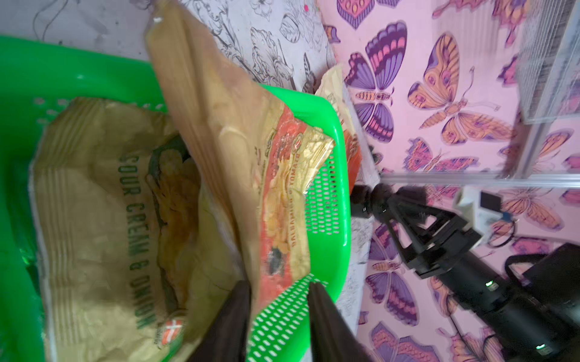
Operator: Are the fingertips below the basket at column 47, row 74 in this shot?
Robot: yes
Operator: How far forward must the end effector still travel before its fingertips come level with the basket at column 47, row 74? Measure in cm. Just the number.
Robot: 3
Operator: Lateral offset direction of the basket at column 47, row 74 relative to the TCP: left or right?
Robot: left
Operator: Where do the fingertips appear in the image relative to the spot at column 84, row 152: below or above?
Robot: below
